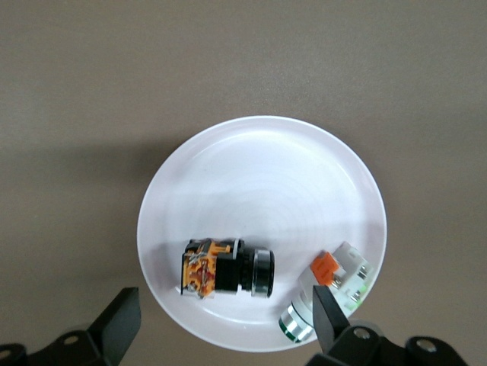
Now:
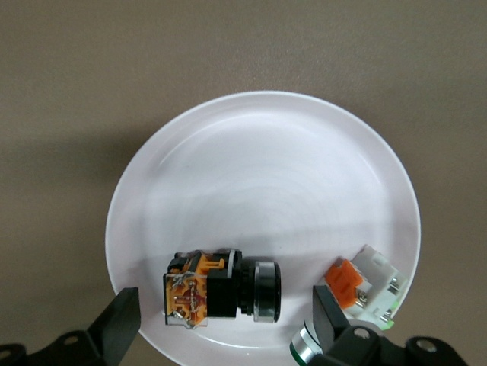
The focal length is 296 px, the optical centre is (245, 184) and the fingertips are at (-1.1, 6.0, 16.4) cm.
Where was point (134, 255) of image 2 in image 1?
[157, 239]
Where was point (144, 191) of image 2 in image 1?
[168, 188]
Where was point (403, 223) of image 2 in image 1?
[374, 224]
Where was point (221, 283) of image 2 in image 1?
[227, 263]
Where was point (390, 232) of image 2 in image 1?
[364, 231]
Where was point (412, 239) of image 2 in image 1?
[380, 237]
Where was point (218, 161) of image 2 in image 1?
[229, 167]
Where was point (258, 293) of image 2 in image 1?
[255, 274]
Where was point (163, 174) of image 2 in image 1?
[185, 175]
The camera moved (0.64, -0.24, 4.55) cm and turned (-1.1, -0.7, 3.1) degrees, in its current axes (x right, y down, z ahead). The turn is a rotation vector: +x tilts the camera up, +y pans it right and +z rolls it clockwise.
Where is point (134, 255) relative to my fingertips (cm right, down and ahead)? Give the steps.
Same point in image 1: (157, 239)
Lens distortion: small
Corrected for the turn = (157, 239) rotated by (1.1, 0.7, -3.1) degrees = (164, 238)
Parallax in x = 164 - 134 = 30 px
Pixels from centre = 164 - 245 = -81 px
Depth = (focal length * move right - pixels from centre * move ahead) / parallax = (296 * 0.64 - (-81) * 4.55) / 30 = (189.44 - (-368.55)) / 30 = 557.99 / 30 = 18.6 cm
Right of the camera = (x - centre x) * depth / focal length = (134 - 245) * 18.6 / 296 = -7.0 cm
Down from the camera = (y - centre y) * depth / focal length = (255 - 184) * 18.6 / 296 = 4.5 cm
From the fingertips = (right, down, depth) - fingertips = (-7.0, 4.5, 18.6) - (-1.1, 6.0, 16.4) = (-5.9, -1.5, 2.2) cm
Would closing now pinch that exact spot? no
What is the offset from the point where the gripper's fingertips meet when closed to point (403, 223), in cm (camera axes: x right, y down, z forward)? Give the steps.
Same point in image 1: (374, 224)
Lens distortion: small
Corrected for the turn = (374, 224) rotated by (1.1, 0.7, -3.1) degrees = (380, 211)
Parallax in x = 380 - 403 = -23 px
Pixels from centre = 380 - 245 = 135 px
Depth = (focal length * move right - pixels from centre * move ahead) / parallax = (296 * 0.64 - 135 * 4.55) / (-23) = (189.44 - 614.25) / (-23) = -424.81 / (-23) = 18.5 cm
Right of the camera = (x - centre x) * depth / focal length = (403 - 245) * 18.5 / 296 = 9.9 cm
Down from the camera = (y - centre y) * depth / focal length = (223 - 184) * 18.5 / 296 = 2.4 cm
From the fingertips = (right, down, depth) - fingertips = (9.9, 2.4, 18.5) - (-1.1, 6.0, 16.4) = (11.0, -3.6, 2.1) cm
Would closing now pinch that exact spot? no
